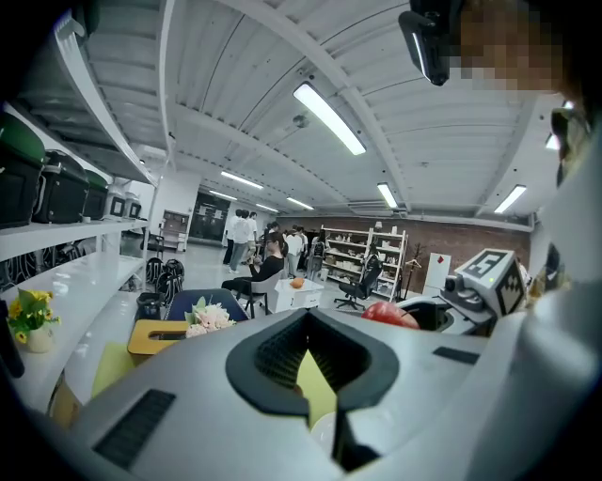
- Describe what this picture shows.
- A fisheye view past a gripper shows a large white-ceilinged room with shelves, chairs, flowers and a group of people in the background.
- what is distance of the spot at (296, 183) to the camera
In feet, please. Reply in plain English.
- Relative to the camera, the spot at (296, 183) sits at a depth of 13.3 ft.
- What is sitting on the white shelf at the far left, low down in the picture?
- A pot of yellow flowers
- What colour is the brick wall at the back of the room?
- The brick wall at the back is reddish-brown.
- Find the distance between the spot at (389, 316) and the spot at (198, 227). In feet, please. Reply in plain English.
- The Euclidean distance from the spot at (389, 316) to the spot at (198, 227) measures 20.6 ft.
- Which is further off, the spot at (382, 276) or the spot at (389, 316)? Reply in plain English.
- Ranking the spot at (382, 276) and the spot at (389, 316) by depth, the farther comes out as the spot at (382, 276).
